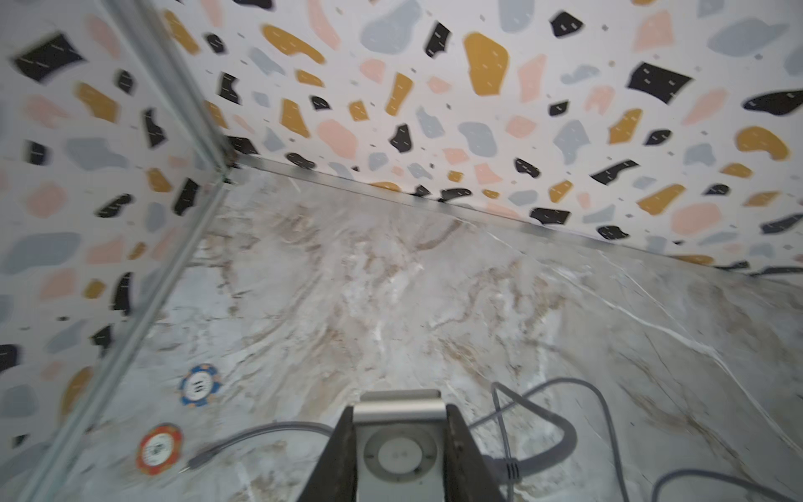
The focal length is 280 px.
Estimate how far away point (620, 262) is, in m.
0.415
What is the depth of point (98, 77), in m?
0.288
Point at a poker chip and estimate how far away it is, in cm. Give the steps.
Position in the image: (199, 385)
Edge pixels: (179, 390), (219, 381)
Apparent size = √((219 - 179)² + (390 - 381)²) = 41 px
Real size ≈ 4.3 cm
Depth = focal length × real size / apparent size = 280 × 4.3 / 41 = 29.4 cm
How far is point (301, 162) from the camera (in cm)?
45.9
